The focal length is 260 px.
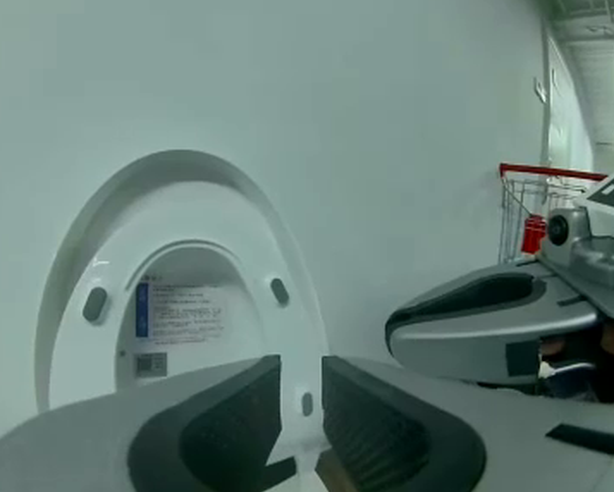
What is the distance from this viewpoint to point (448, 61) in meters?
0.643

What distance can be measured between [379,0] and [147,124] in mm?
616

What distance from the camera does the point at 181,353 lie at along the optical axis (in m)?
0.366

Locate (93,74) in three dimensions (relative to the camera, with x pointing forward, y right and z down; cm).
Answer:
(28.8, -33.1, -26.0)

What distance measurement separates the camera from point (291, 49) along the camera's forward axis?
42.0 cm

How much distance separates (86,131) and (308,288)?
0.432m

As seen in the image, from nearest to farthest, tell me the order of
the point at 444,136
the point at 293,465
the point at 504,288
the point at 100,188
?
the point at 504,288, the point at 100,188, the point at 293,465, the point at 444,136

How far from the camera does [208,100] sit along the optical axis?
0.381 meters

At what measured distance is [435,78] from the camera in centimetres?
62.9

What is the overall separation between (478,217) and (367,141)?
2.118 ft

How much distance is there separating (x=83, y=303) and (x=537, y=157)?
1.975 m

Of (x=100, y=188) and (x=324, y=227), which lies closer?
(x=100, y=188)

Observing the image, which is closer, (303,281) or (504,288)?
(504,288)

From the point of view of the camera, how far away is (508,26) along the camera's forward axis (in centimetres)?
83.1

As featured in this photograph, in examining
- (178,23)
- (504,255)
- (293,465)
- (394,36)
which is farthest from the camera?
(504,255)

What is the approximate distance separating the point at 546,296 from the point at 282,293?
12.31 inches

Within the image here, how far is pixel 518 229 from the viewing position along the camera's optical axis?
102.0 cm

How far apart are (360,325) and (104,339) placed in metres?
0.580

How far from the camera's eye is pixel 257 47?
0.392 metres

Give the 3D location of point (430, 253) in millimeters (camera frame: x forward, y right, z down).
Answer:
(773, 387, 27)

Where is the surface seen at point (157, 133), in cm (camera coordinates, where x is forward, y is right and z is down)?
(35.7, -23.6, -17.5)

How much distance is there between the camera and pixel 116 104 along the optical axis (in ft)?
1.039
